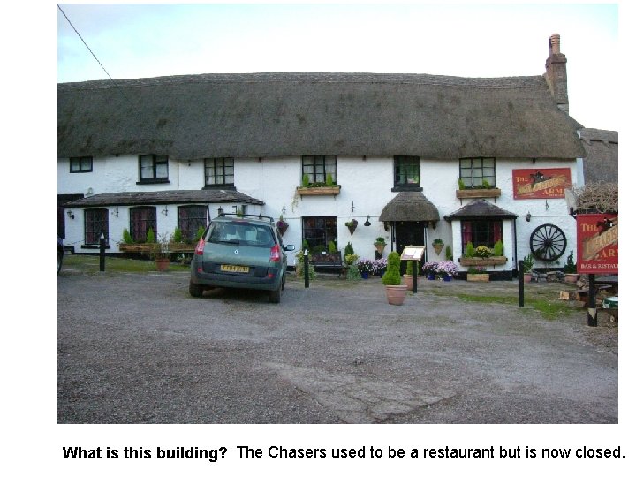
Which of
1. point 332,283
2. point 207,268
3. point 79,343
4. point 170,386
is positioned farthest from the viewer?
point 332,283

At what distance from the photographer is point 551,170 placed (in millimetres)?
22953

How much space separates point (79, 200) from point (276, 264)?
14764 mm

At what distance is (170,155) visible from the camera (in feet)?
75.0

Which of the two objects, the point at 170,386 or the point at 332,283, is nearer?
the point at 170,386

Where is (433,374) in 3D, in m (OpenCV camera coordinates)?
(1.31, 1.54, 6.51)

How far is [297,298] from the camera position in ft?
43.1

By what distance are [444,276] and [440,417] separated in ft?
55.2

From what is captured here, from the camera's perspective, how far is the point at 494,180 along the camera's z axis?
23.1m

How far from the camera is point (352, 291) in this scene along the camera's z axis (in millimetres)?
15766

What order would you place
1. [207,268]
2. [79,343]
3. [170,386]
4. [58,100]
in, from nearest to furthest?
[170,386]
[79,343]
[207,268]
[58,100]

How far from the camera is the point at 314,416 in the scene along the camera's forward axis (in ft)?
16.2

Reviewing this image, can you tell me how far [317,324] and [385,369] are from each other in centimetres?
299

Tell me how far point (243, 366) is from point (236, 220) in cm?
564

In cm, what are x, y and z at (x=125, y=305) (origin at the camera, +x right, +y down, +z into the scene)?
(-349, 121, 1039)

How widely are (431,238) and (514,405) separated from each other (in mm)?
17746

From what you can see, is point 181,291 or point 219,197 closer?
point 181,291

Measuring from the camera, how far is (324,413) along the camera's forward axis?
5.00m

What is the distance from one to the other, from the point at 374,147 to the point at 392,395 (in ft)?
58.2

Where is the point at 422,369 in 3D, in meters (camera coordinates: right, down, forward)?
(1.23, 1.54, 6.70)

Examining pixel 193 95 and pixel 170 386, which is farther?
pixel 193 95

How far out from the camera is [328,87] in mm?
25094

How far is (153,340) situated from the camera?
25.0 ft
